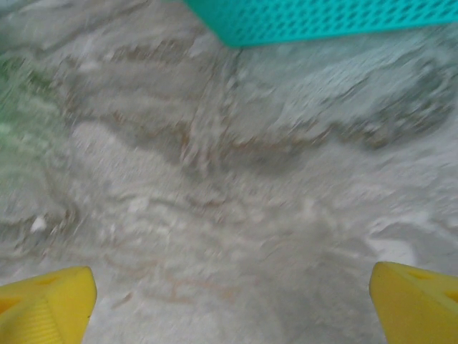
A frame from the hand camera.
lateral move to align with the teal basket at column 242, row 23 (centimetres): right by 1
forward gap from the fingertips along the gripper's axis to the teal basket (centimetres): 24
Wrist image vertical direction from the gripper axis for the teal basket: up
